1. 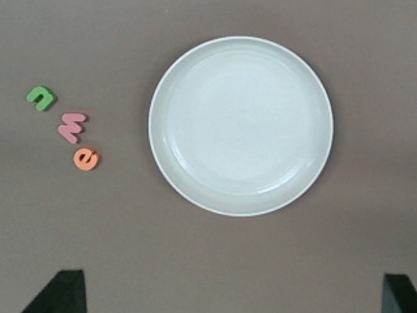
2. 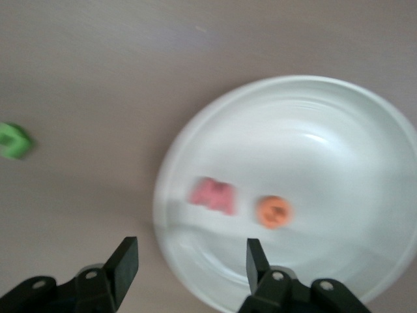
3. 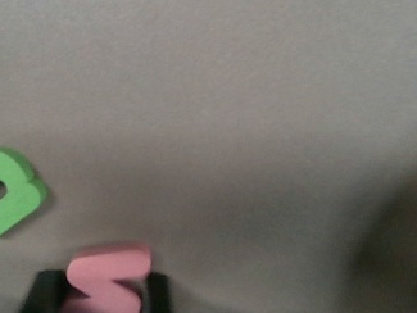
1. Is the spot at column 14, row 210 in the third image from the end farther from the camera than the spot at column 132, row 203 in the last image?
yes
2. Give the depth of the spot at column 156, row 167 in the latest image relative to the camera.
15.1 centimetres
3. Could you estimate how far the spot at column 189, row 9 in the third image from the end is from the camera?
54.1 centimetres
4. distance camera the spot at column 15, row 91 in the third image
14.3 centimetres
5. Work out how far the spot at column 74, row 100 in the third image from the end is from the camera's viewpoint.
58.5 centimetres
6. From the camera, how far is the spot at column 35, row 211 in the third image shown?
15.1 centimetres
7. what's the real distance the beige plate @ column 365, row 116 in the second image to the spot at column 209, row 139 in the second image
11.2 centimetres
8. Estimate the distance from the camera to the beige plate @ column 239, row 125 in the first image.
56.4 centimetres
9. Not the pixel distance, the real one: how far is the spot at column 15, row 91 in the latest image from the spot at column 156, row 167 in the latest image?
4.9 centimetres
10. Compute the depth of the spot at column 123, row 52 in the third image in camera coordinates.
14.4 centimetres
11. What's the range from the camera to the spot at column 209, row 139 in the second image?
18.4 centimetres
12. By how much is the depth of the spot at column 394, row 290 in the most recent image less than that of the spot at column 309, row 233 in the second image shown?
4.8 centimetres
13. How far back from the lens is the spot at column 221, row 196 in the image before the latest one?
20.2 centimetres
